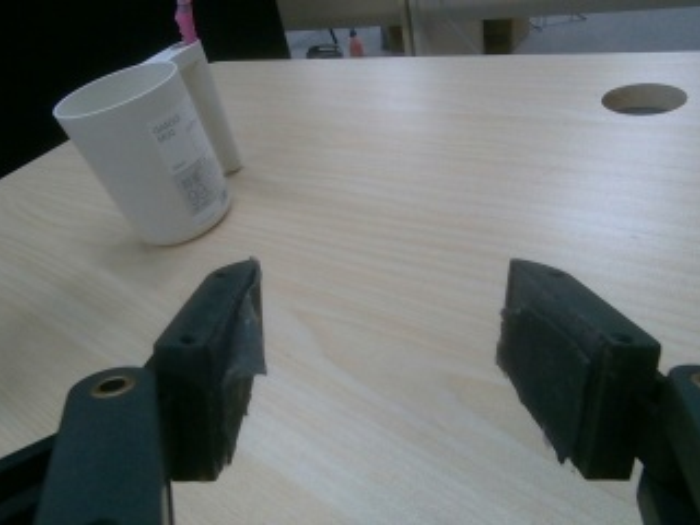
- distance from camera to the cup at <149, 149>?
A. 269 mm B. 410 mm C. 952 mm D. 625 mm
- A
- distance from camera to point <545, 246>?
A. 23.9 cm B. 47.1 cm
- A
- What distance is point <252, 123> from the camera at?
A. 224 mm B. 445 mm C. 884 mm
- B
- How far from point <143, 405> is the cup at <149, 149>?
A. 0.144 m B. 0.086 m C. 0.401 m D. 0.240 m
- D
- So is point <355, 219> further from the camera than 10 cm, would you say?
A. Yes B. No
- A
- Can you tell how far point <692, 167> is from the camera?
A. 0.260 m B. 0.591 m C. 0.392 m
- A
